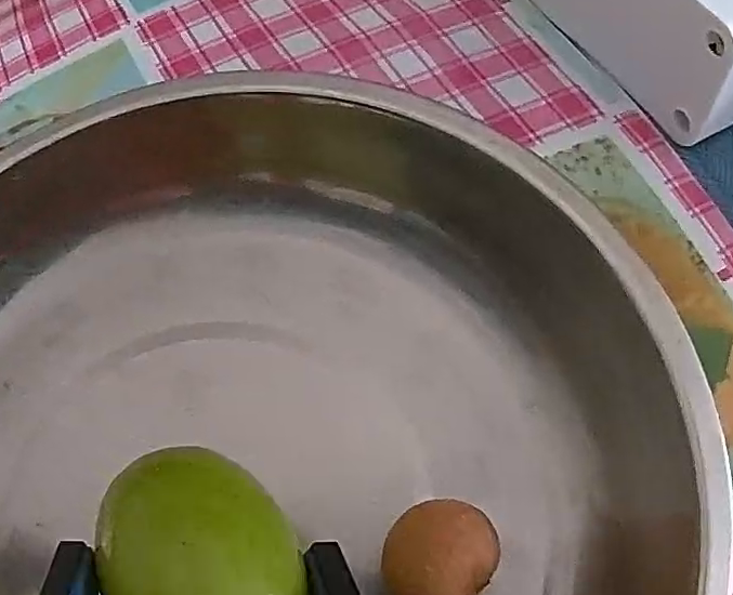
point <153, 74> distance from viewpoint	8.7 inches
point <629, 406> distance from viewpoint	5.5 inches
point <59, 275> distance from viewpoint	7.1 inches
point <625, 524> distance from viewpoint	5.3 inches
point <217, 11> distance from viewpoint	9.2 inches
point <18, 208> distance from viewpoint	6.7 inches
